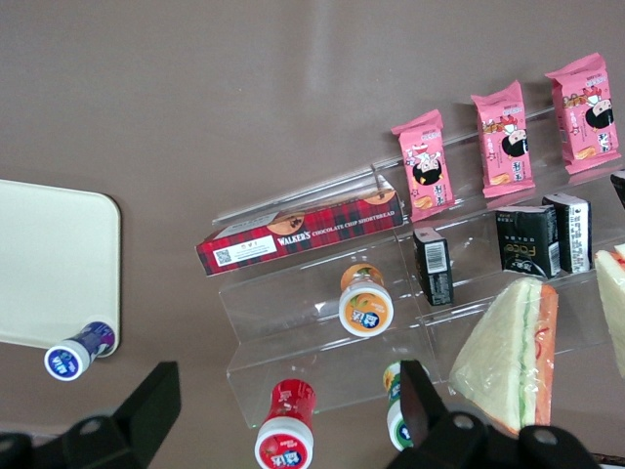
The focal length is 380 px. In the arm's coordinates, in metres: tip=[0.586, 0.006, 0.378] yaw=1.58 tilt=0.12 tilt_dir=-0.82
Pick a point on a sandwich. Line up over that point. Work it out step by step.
Sandwich: at (510, 357)
Where the gripper would land: (331, 230)
Error right in the image: about 0.162 m
Error up in the image: about -0.094 m
Image right, in the arm's axes = (cos(yaw), sin(yaw)) = (cos(1.58), sin(1.58)) = (-0.009, 1.000)
Image up, in the arm's axes = (-sin(yaw), cos(yaw)) = (-1.000, -0.009)
Move = error right * image right + error up * image up = 0.162 * (-0.009, 1.000) + (-0.094) * (-1.000, -0.009) = (0.093, 0.163) m
Goal = tip + move = (0.586, 0.006) + (0.093, 0.163) = (0.679, 0.169) m
Distance to move = sqrt(0.093^2 + 0.163^2) = 0.188 m
Lined up to begin with (within 0.02 m)? 0.188 >= 0.02, so no
